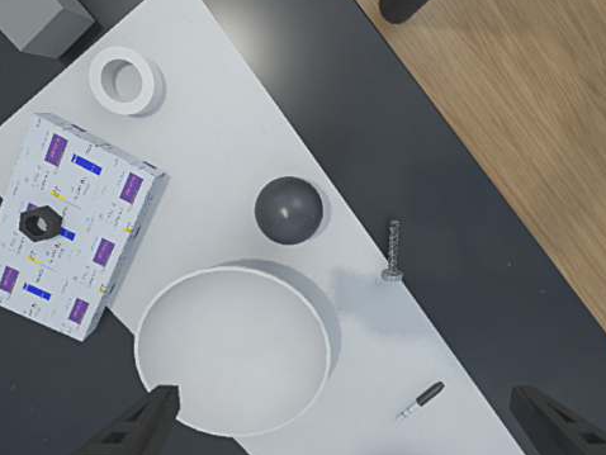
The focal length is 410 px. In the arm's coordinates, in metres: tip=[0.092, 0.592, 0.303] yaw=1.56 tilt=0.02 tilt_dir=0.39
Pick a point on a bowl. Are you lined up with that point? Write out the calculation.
Bowl: at (233, 350)
Going straight down, the gripper lands at: (322, 214)
Offset right in the image: about -0.085 m
Offset up in the image: about -0.146 m
Image right, in the arm's axes = (cos(yaw), sin(yaw)) = (cos(1.56), sin(1.56)) = (0.011, 1.000)
Image up, in the arm's axes = (-sin(yaw), cos(yaw)) = (-1.000, 0.011)
Move = offset right * image right + offset up * image up = -0.085 * (0.011, 1.000) + (-0.146) * (-1.000, 0.011) = (0.145, -0.087) m
Target = tip + move = (0.092, 0.592) + (0.145, -0.087) = (0.237, 0.505) m
Distance to move = sqrt(0.145^2 + (-0.087)^2) = 0.169 m
Lined up (within 0.02 m)? 0.169 >= 0.02, so no
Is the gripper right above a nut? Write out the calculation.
Nut: at (32, 227)
Going straight down, the gripper lands at: (322, 214)
Offset right in the image: about -0.238 m
Offset up in the image: about -0.013 m
Image right, in the arm's axes = (cos(yaw), sin(yaw)) = (cos(1.56), sin(1.56)) = (0.011, 1.000)
Image up, in the arm's axes = (-sin(yaw), cos(yaw)) = (-1.000, 0.011)
Move = offset right * image right + offset up * image up = -0.238 * (0.011, 1.000) + (-0.013) * (-1.000, 0.011) = (0.010, -0.238) m
Target = tip + move = (0.092, 0.592) + (0.010, -0.238) = (0.102, 0.354) m
Distance to move = sqrt(0.010^2 + (-0.238)^2) = 0.238 m
Lined up (within 0.02 m)? 0.238 >= 0.02, so no
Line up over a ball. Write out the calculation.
Ball: at (288, 211)
Going straight down, the gripper lands at: (322, 214)
Offset right in the image: about -0.027 m
Offset up in the image: about 0.008 m
Image right, in the arm's axes = (cos(yaw), sin(yaw)) = (cos(1.56), sin(1.56)) = (0.011, 1.000)
Image up, in the arm's axes = (-sin(yaw), cos(yaw)) = (-1.000, 0.011)
Move = offset right * image right + offset up * image up = -0.027 * (0.011, 1.000) + 0.008 * (-1.000, 0.011) = (-0.008, -0.027) m
Target = tip + move = (0.092, 0.592) + (-0.008, -0.027) = (0.084, 0.565) m
Distance to move = sqrt((-0.008)^2 + (-0.027)^2) = 0.028 m
Lined up already (within 0.02 m)? 0.028 >= 0.02, so no
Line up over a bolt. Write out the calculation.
Bolt: at (392, 256)
Going straight down, the gripper lands at: (322, 214)
Offset right in the image: about 0.063 m
Offset up in the image: about -0.044 m
Image right, in the arm's axes = (cos(yaw), sin(yaw)) = (cos(1.56), sin(1.56)) = (0.011, 1.000)
Image up, in the arm's axes = (-sin(yaw), cos(yaw)) = (-1.000, 0.011)
Move = offset right * image right + offset up * image up = 0.063 * (0.011, 1.000) + (-0.044) * (-1.000, 0.011) = (0.045, 0.063) m
Target = tip + move = (0.092, 0.592) + (0.045, 0.063) = (0.137, 0.655) m
Distance to move = sqrt(0.045^2 + 0.063^2) = 0.077 m
Lined up already (within 0.02 m)? 0.077 >= 0.02, so no
